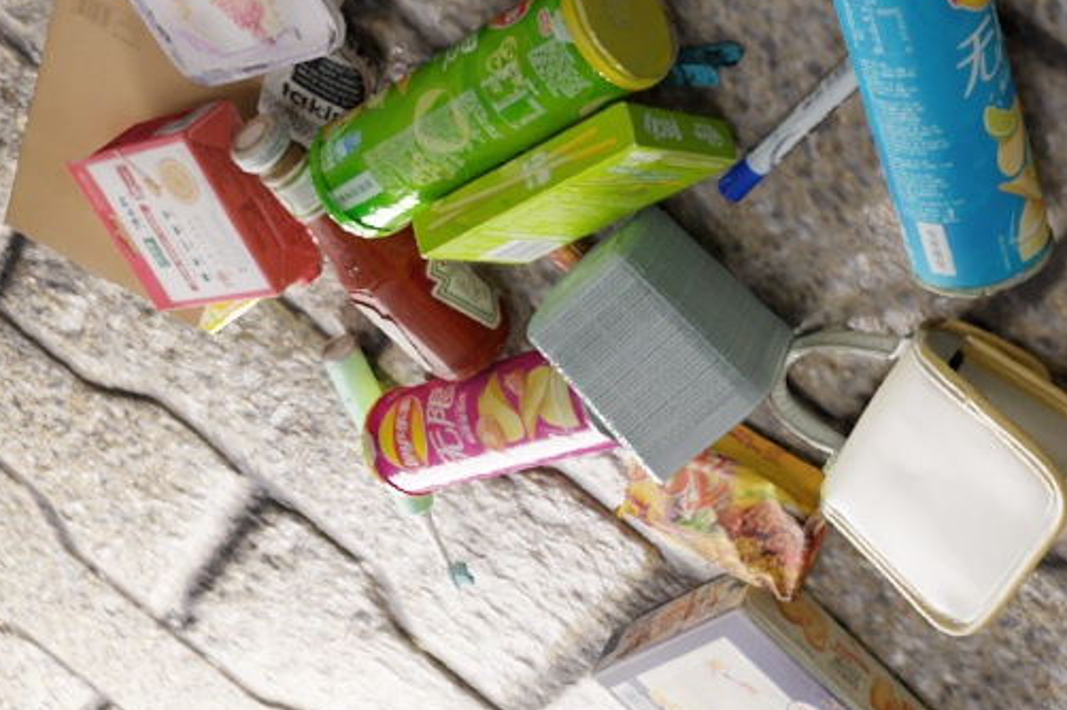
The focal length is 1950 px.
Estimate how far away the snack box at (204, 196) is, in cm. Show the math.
Edges: (145, 123), (247, 301)
Physical size across the view: about 12.2 cm
Size in the image = sqrt((247 - 145)^2 + (301 - 123)^2) = 205 px
Depth = focal length * physical size / size in the image = 1950 * 12.2 / 205 = 116.0 cm
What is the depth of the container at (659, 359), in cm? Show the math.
Edges: (582, 256), (747, 419)
Physical size across the view: about 12.4 cm
Size in the image = sqrt((747 - 582)^2 + (419 - 256)^2) = 232 px
Depth = focal length * physical size / size in the image = 1950 * 12.4 / 232 = 104.2 cm
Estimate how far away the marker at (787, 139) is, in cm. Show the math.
Edges: (722, 197), (853, 70)
Physical size across the view: about 9.0 cm
Size in the image = sqrt((853 - 722)^2 + (197 - 70)^2) = 182 px
Depth = focal length * physical size / size in the image = 1950 * 9.0 / 182 = 96.4 cm
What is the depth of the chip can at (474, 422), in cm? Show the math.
Edges: (364, 452), (581, 399)
Physical size across the view: about 13.5 cm
Size in the image = sqrt((581 - 364)^2 + (452 - 399)^2) = 223 px
Depth = focal length * physical size / size in the image = 1950 * 13.5 / 223 = 118.0 cm
